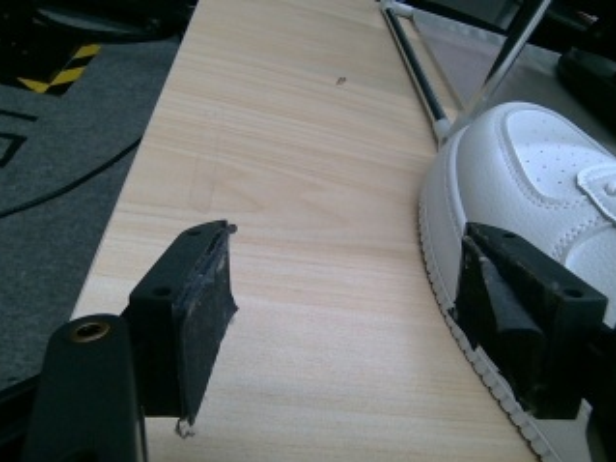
camera-to-pixel (358, 316) distance ... 16.6 centimeters
farther from lens, pixel (429, 198) or pixel (39, 80) ... pixel (39, 80)
camera range to pixel (196, 287) ... 7.7 centimeters
pixel (423, 430) vs pixel (22, 82) nearer camera ... pixel (423, 430)
